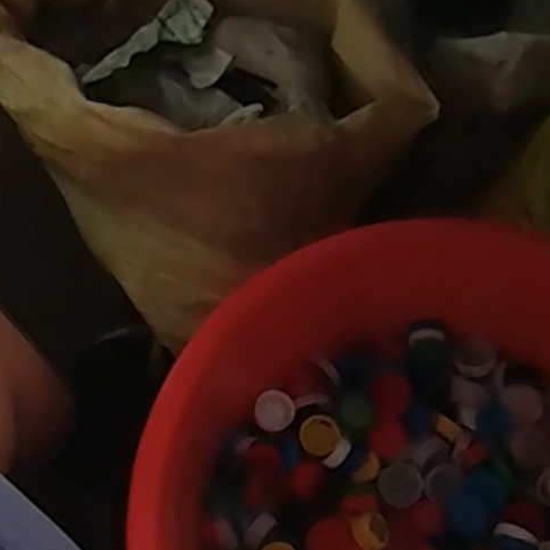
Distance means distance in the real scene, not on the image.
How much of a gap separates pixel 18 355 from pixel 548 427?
38.7 cm

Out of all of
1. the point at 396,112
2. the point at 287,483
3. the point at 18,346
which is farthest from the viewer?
the point at 396,112

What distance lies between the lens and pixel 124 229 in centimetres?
78.8

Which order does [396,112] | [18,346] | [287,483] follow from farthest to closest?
[396,112] → [287,483] → [18,346]

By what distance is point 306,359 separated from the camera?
60.8 cm

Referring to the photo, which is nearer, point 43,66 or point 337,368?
point 337,368

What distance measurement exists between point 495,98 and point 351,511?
38.2 centimetres

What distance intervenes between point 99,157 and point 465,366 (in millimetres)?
335

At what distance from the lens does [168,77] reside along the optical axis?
0.714 metres

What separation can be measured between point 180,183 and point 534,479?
35.9 centimetres

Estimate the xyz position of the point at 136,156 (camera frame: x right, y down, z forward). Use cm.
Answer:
(-11.0, -9.2, 63.1)

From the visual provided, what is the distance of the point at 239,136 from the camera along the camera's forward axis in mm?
606

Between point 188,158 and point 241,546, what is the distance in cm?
29.6

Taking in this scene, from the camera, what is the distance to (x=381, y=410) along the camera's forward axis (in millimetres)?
576

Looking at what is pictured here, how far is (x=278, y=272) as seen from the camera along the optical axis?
518 millimetres

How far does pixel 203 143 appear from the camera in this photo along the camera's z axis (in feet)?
1.992

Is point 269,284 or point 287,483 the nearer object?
point 269,284

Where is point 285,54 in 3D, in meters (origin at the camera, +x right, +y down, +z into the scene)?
(0.007, -0.192, 0.729)

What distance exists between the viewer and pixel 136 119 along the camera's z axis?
611 millimetres

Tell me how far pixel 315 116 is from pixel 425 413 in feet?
0.795

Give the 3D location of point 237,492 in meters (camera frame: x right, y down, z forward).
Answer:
(-0.027, 0.161, 0.571)

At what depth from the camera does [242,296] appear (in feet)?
1.672

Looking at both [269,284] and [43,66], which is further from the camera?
[43,66]
